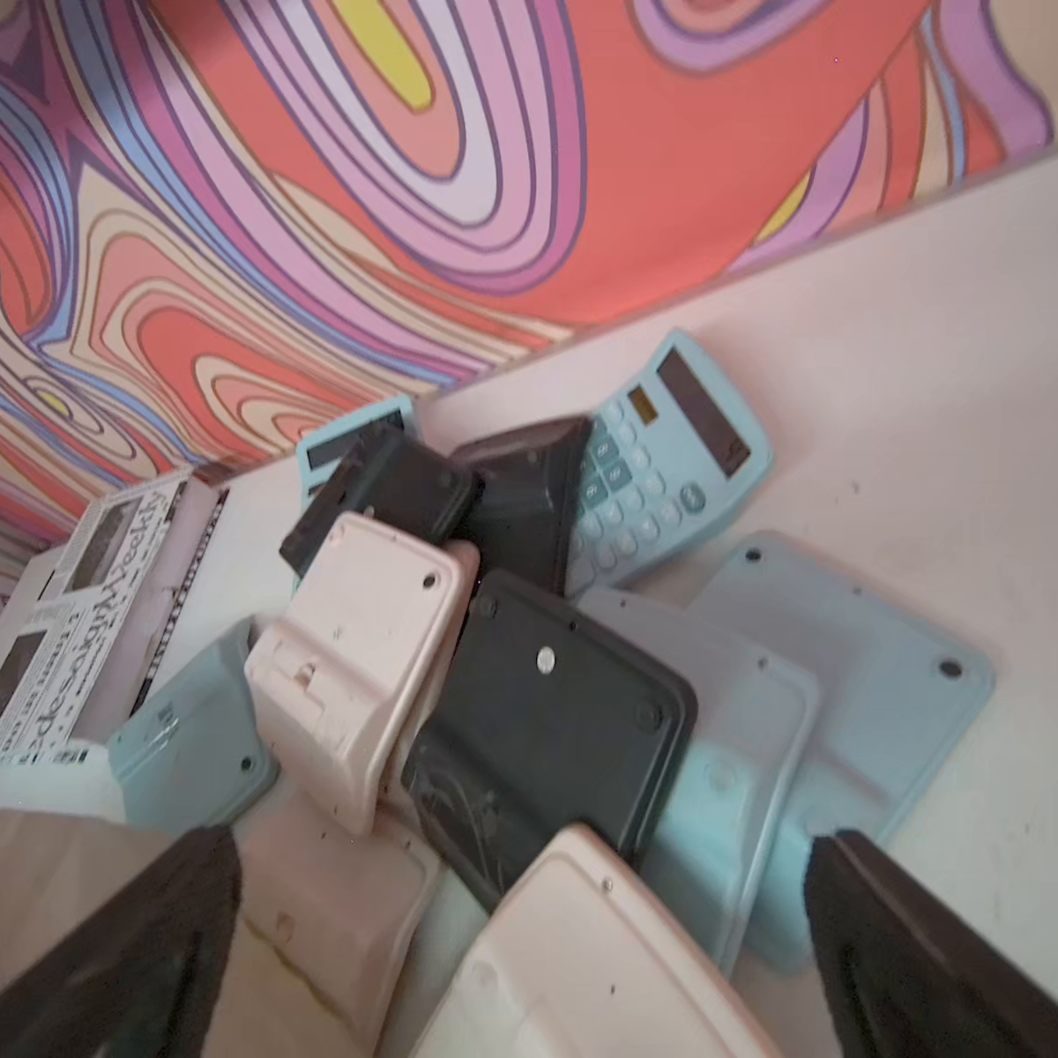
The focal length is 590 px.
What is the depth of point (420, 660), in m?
0.306
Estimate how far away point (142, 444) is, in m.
0.642
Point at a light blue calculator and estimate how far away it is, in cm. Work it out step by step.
Pixel: (681, 450)
Edges: (568, 563), (734, 387)
Span in the image = sqrt((734 - 568)^2 + (563 - 387)^2) = 242 px
Physical span ≈ 13.2 cm
Distance from the camera = focal length * physical span / span in the image = 590 * 13.2 / 242 = 32.2 cm
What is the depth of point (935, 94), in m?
0.370
